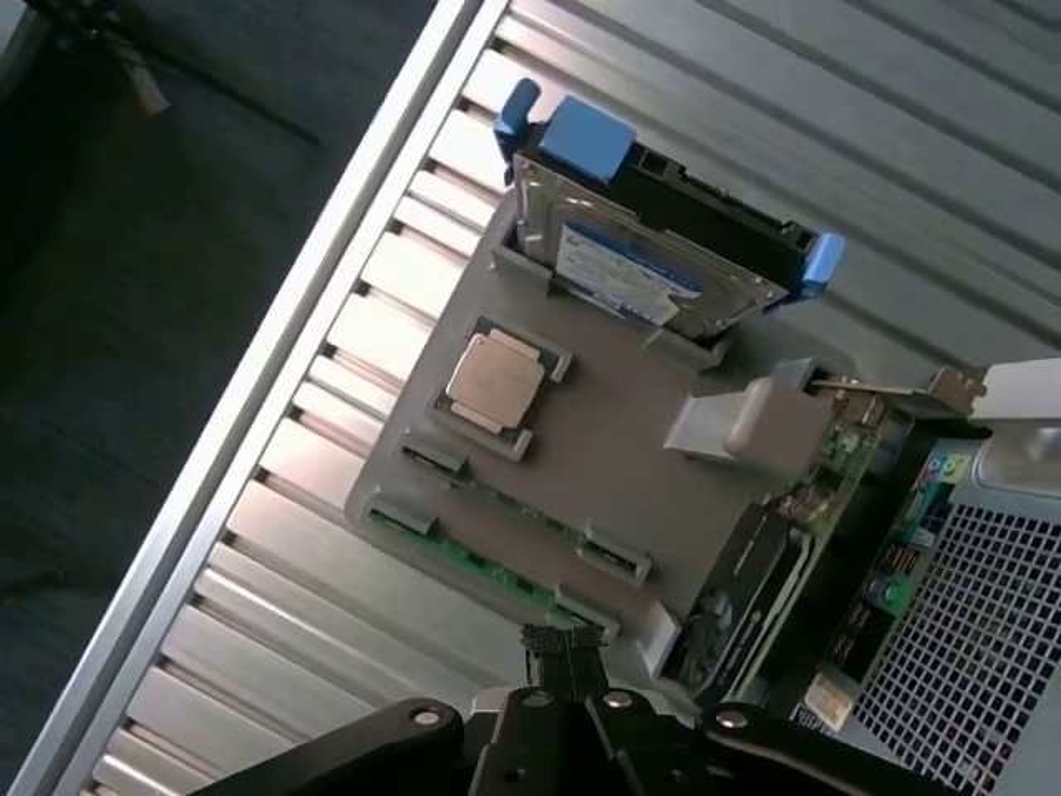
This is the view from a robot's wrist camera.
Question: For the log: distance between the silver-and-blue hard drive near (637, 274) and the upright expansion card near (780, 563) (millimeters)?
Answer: 138

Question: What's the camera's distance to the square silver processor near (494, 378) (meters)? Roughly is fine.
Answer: 0.34

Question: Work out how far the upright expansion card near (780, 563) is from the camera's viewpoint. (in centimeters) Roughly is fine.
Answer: 28

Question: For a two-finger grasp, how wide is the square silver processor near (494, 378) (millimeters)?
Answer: 44

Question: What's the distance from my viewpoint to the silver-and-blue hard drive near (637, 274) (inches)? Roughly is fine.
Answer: 10

